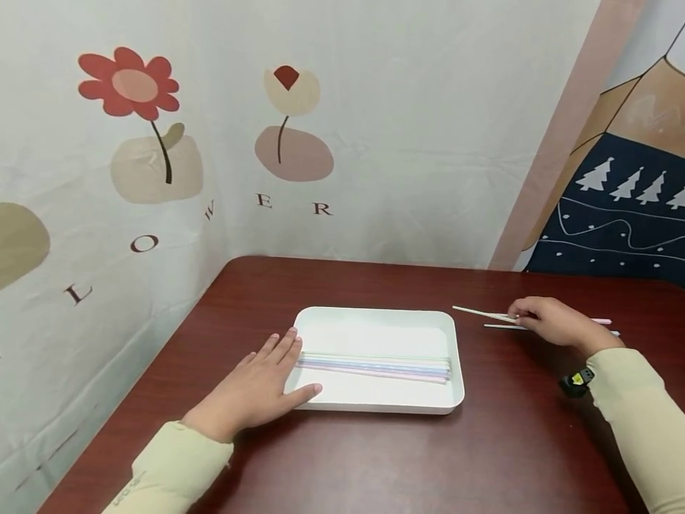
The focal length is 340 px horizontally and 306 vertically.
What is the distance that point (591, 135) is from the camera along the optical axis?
1.623 feet

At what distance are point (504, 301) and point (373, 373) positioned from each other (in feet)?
1.024

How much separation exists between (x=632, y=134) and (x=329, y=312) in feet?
1.971

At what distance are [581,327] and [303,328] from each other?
0.425 meters

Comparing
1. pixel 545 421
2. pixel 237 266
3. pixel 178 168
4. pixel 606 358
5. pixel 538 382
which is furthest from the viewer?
pixel 237 266

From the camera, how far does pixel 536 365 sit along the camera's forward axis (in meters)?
0.522

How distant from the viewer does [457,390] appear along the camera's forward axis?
49.1 cm

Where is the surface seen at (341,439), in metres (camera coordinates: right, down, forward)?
(0.000, 0.271, 0.458)

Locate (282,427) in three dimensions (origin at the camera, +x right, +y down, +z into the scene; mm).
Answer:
(-80, 260, 480)

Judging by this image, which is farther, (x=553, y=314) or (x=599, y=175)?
(x=599, y=175)

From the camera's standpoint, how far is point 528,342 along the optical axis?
55.9 centimetres

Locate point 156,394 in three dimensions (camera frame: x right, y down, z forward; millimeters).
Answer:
(-274, 229, 556)

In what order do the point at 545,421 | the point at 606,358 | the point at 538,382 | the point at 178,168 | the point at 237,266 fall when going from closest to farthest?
1. the point at 606,358
2. the point at 545,421
3. the point at 538,382
4. the point at 178,168
5. the point at 237,266

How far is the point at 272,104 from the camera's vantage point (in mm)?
566

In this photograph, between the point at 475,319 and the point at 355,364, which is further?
the point at 475,319

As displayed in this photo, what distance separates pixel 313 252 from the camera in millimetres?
758

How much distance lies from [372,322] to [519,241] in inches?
13.80

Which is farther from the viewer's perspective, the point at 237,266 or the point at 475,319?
the point at 237,266

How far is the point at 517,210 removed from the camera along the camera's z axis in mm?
598

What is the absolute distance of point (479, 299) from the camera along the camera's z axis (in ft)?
2.120

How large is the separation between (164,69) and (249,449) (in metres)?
0.564

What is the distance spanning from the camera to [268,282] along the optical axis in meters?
0.731

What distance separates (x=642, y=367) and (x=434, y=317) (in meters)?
0.305
